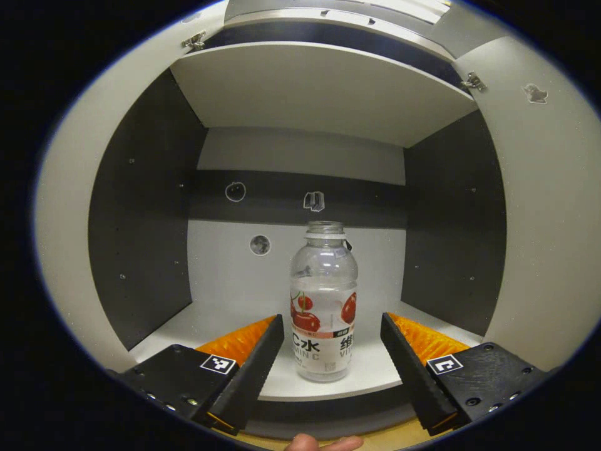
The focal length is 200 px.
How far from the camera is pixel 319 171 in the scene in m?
0.391

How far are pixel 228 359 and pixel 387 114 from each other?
0.415 meters

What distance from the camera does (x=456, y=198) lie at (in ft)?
0.831

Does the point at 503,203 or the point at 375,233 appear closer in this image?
the point at 503,203

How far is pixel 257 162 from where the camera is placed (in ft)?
1.253

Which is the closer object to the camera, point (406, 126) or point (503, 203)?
point (503, 203)

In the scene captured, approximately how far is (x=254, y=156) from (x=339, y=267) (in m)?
0.326

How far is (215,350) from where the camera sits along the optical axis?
0.089 meters

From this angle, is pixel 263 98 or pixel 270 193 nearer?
pixel 263 98

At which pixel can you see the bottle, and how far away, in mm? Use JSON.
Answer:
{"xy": [323, 307], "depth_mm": 144}

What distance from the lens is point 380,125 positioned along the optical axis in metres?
0.327

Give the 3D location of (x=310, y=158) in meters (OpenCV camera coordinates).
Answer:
(0.016, -0.154, 0.388)

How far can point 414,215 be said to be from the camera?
377mm

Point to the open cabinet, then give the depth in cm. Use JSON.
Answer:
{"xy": [335, 94], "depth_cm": 25.3}

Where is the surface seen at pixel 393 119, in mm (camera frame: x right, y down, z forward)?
(164, -228, 297)

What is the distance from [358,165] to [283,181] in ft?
0.532

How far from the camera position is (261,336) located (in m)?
0.115

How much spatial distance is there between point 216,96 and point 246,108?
0.222 feet

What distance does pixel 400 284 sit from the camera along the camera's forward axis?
410 mm
